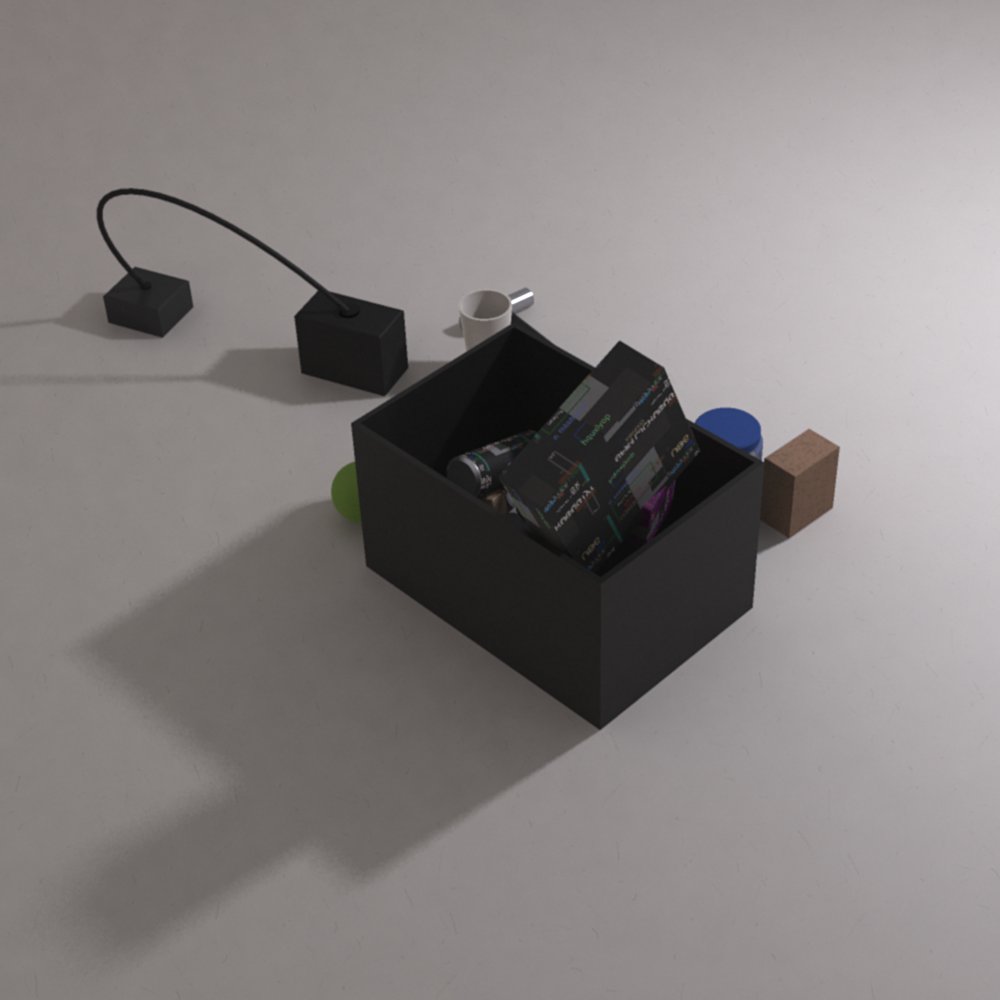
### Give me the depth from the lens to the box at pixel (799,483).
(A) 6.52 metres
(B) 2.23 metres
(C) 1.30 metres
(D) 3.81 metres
(B) 2.23 metres

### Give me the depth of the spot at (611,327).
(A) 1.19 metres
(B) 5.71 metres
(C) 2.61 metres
(C) 2.61 metres

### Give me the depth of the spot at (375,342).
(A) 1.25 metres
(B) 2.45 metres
(B) 2.45 metres

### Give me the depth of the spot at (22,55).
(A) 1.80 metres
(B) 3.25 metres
(B) 3.25 metres

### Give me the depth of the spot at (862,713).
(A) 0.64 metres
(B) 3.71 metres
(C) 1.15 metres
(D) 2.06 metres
(D) 2.06 metres

